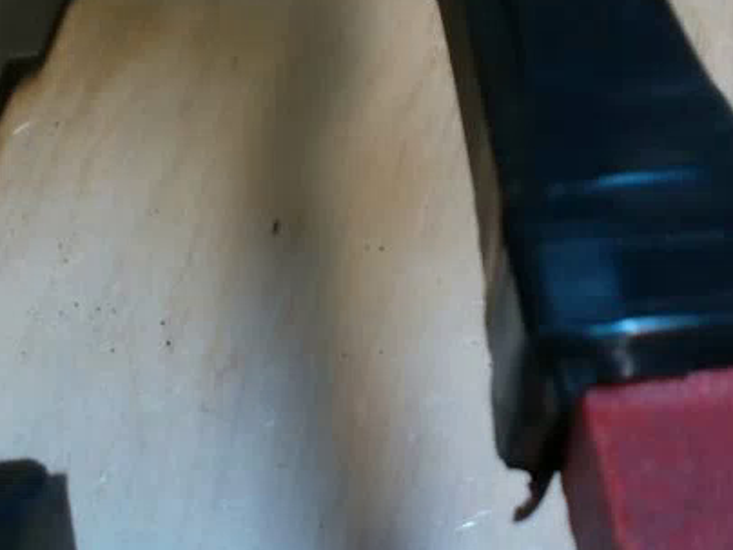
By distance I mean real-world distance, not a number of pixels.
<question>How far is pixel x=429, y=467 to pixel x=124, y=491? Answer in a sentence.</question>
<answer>My estimate is 7.1 cm.</answer>
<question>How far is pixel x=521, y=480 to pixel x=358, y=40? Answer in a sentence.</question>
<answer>My estimate is 14.0 cm.</answer>
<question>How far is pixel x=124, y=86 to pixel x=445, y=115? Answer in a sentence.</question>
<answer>My estimate is 9.1 cm.</answer>
